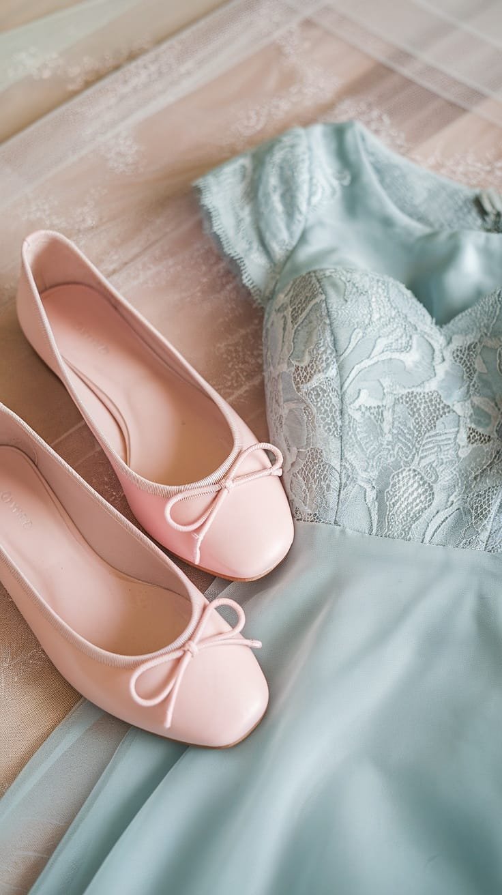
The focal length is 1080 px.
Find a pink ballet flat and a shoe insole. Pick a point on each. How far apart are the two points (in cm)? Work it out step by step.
Pink ballet flat: at (155, 419), depth ≈ 65.3 cm
Shoe insole: at (135, 392), depth ≈ 66.6 cm
Gap across the image ≈ 2.2 cm
Depth gap = 66.6 - 65.3 = 1.3 cm
Total distance = √(gap across the image² + depth gap²) = √(2.2² + 1.3²) = 2.6 cm
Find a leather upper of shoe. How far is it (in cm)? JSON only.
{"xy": [171, 513], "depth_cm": 59.0}
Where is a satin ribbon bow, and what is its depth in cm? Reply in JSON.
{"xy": [189, 656], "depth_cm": 53.6}
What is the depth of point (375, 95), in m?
0.79
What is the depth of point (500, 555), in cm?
57.3
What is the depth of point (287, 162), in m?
0.69
